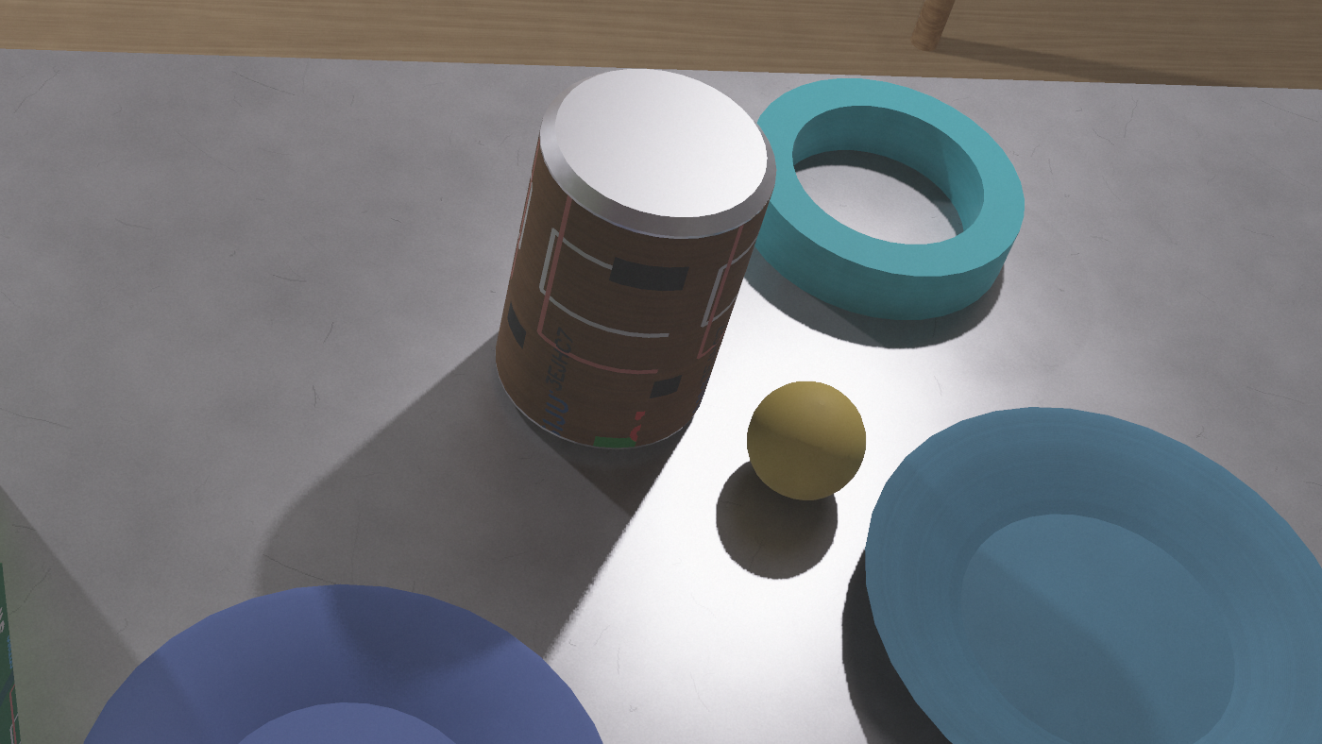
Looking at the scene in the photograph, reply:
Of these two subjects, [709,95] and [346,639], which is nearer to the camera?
[346,639]

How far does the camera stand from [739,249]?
1.891 feet

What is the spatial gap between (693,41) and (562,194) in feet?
4.269

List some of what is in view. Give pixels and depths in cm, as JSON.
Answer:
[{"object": "ball", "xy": [806, 440], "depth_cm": 60.9}]

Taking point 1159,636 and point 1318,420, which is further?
point 1318,420

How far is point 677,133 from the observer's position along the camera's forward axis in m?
0.579

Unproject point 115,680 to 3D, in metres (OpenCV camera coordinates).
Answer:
(-0.157, 0.089, 0.543)

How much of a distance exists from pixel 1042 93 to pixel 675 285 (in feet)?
0.995

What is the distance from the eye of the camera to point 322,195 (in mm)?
686

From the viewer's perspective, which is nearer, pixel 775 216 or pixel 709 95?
pixel 709 95

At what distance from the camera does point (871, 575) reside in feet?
1.968

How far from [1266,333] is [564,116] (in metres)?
0.321

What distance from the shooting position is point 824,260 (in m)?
0.689

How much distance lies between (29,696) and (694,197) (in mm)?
239

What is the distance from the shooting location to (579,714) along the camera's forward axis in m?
0.548

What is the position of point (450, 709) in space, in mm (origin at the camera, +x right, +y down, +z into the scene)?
(-61, 99, 550)

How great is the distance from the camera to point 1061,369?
704 mm

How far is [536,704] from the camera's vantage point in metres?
0.550
